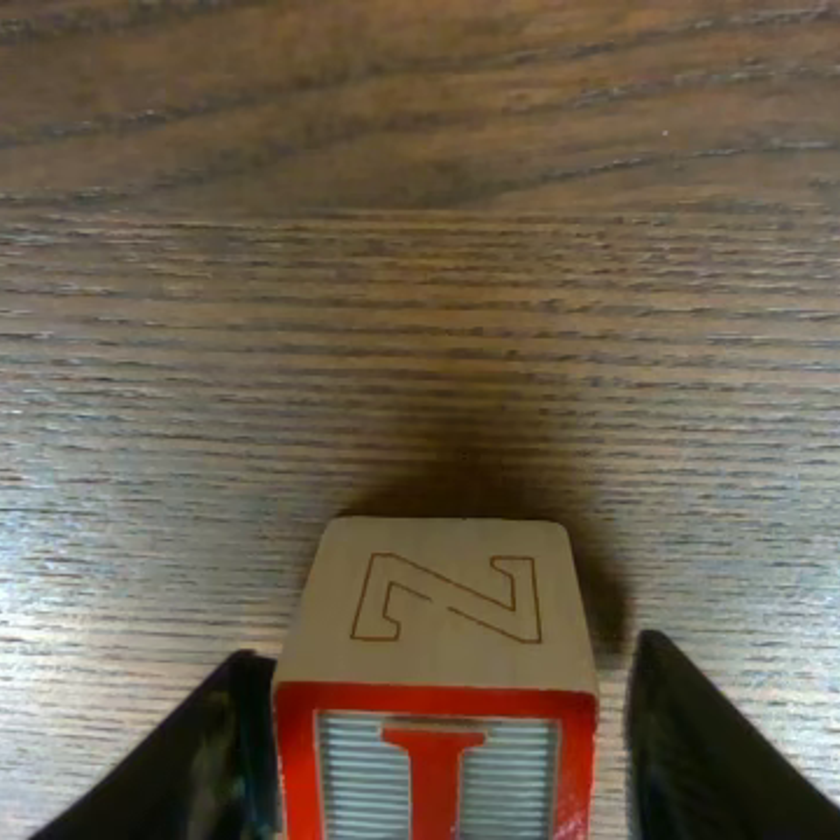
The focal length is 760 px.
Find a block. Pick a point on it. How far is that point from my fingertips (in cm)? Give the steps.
Where the fingertips would meet: at (420, 690), depth: about 9.5 cm
Block: at (435, 687), depth: about 6.9 cm
Ahead = object depth - fingertip depth = 6.9 - 9.5 = -2.6 cm
Right of the fingertips: about 0.2 cm
Down from the fingertips: about -0.9 cm
Straight-line distance = sqrt(ahead^2 + right^2 + down^2) = sqrt((-2.6)^2 + 0.2^2 + (-0.9)^2) = 2.8 cm
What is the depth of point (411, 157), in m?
0.08
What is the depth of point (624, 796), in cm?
7.7
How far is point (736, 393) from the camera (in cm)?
8.7
